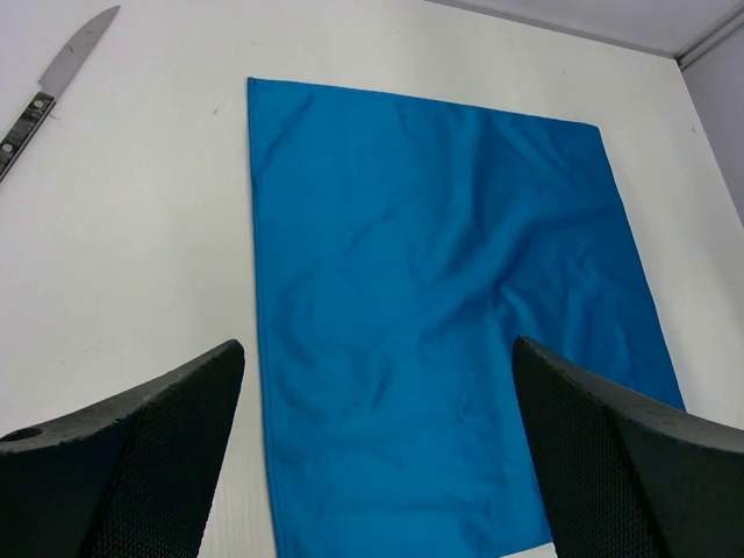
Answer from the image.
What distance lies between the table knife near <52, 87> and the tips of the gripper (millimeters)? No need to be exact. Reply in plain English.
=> Straight-line range from the fingertips to the table knife near <52, 87>: 401 mm.
